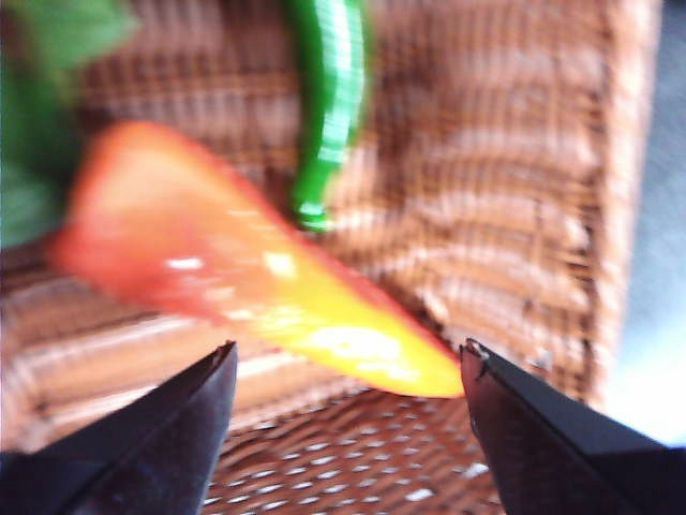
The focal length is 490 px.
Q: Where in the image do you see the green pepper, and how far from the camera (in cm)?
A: (331,106), 13 centimeters
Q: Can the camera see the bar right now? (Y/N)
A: N
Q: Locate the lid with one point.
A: not in the image
